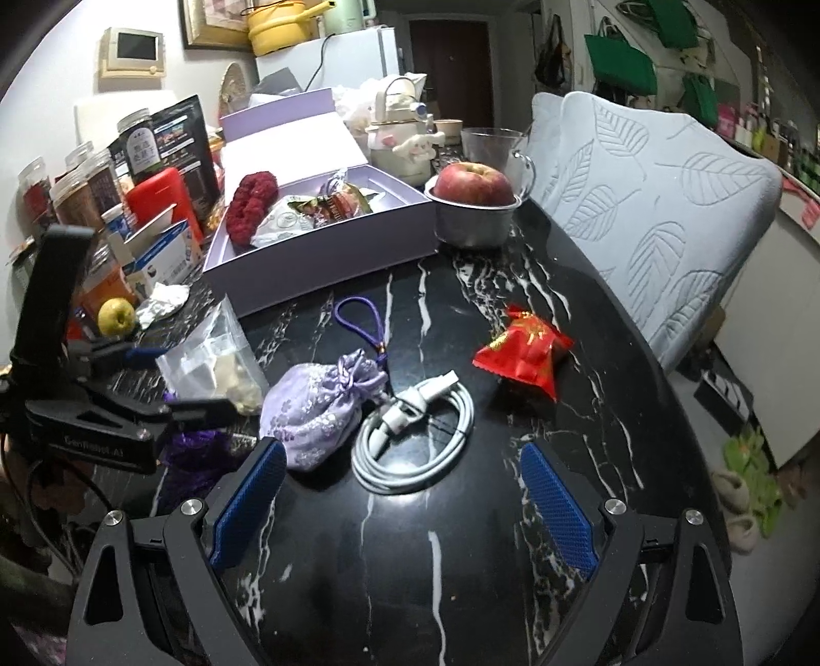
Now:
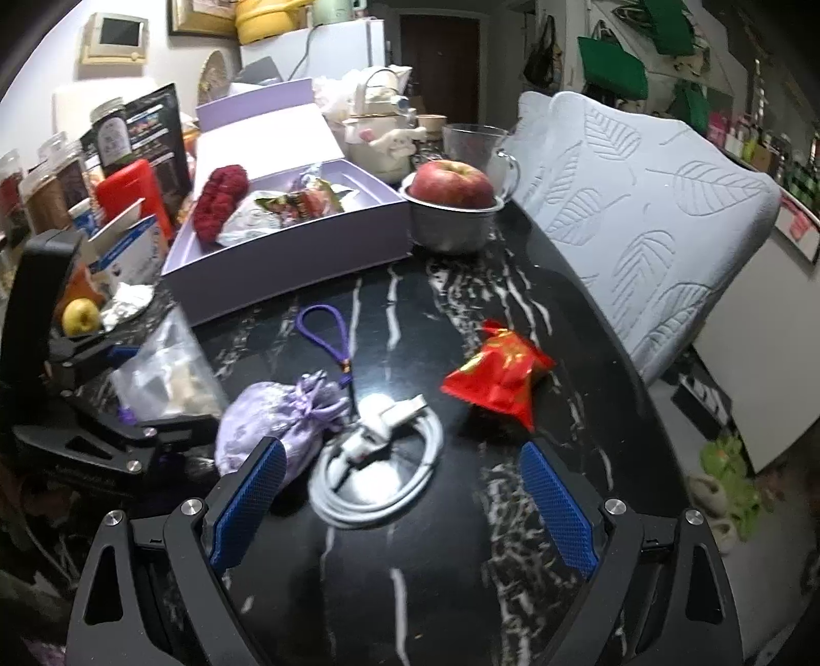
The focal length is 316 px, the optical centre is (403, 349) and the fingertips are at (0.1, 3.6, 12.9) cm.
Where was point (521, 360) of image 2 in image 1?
[543, 337]
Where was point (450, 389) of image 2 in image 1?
[480, 363]
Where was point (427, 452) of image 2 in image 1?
[461, 422]
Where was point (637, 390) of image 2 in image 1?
[656, 374]
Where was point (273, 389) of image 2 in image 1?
[315, 368]
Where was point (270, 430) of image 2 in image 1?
[315, 403]
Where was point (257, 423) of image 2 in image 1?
[303, 397]
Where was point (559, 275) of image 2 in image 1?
[579, 271]
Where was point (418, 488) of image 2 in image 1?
[453, 454]
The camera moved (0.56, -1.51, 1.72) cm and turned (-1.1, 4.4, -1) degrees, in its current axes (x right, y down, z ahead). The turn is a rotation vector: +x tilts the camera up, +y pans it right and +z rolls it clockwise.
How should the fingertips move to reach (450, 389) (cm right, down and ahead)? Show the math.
In image 1: (480, 363)
Lens distortion: small
Without the rotation = (480, 363) rotated by (1.1, -4.4, 1) degrees = (454, 358)
Parallax in y = 358 - 389 = -31 px
Pixels from centre = 358 - 349 = 9 px
Depth = (focal length * move down - pixels from centre * move ahead) / parallax = (316 * (-1.51) - 9 * 1.72) / (-31) = (-477.16 - 15.48) / (-31) = -492.64 / (-31) = 15.9 cm
Right of the camera = (x - centre x) * depth / focal length = (450 - 403) * 15.9 / 316 = 2.4 cm
Down from the camera = (y - centre y) * depth / focal length = (389 - 349) * 15.9 / 316 = 2.0 cm
Offset = (right, down, depth) - fingertips = (2.4, 2.0, 15.9) - (0.1, 3.6, 12.9) = (2.3, -1.6, 3.0) cm
Between the fingers? no
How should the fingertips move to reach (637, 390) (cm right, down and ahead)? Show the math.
In image 1: (656, 374)
Lens distortion: too large to triangulate
Depth: about 18.1 cm
Right of the camera: about 16.9 cm
Down from the camera: about 3.0 cm
Offset = (right, down, depth) - fingertips = (16.9, 3.0, 18.1) - (0.1, 3.6, 12.9) = (16.8, -0.6, 5.2) cm
Between the fingers? no
